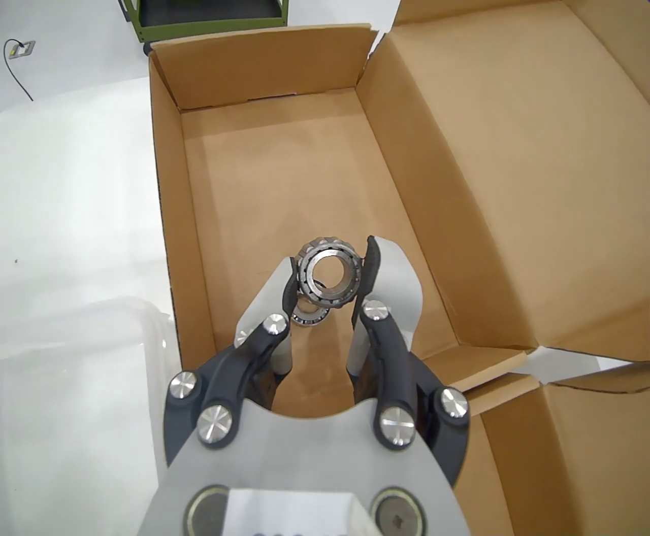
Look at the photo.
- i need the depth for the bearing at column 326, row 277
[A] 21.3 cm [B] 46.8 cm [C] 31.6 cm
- [A] 21.3 cm
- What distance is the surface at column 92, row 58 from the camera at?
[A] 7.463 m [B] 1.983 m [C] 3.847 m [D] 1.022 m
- [D] 1.022 m
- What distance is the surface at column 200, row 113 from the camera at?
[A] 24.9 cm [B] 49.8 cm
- [A] 24.9 cm
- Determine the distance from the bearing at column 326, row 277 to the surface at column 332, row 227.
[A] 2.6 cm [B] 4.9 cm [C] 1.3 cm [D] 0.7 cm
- [B] 4.9 cm
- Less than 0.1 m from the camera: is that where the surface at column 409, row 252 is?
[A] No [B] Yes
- [A] No
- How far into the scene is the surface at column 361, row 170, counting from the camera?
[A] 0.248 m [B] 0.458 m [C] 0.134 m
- [A] 0.248 m
